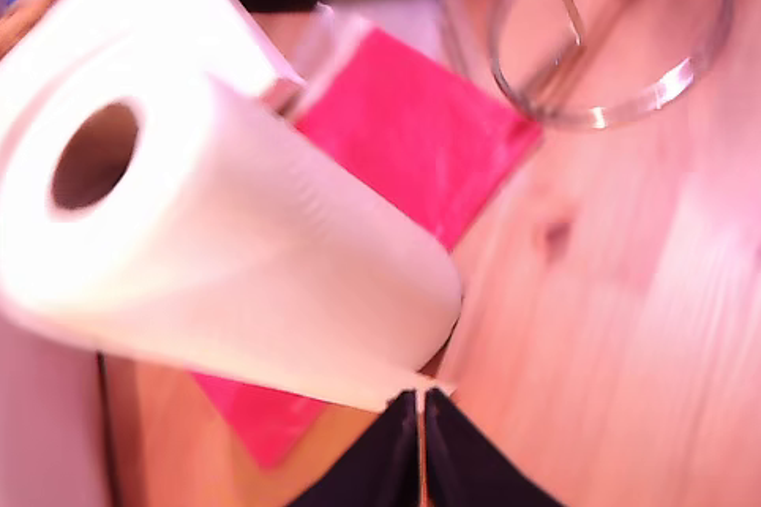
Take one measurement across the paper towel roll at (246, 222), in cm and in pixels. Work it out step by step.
Actual size ≈ 9.7 cm
Edge pixels: (149, 357), (306, 141)
Size in the image = √((306 − 149)² + (357 − 141)²) = 267 px
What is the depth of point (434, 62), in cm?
45.5
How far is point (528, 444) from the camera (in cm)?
35.5
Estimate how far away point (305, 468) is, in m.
0.409
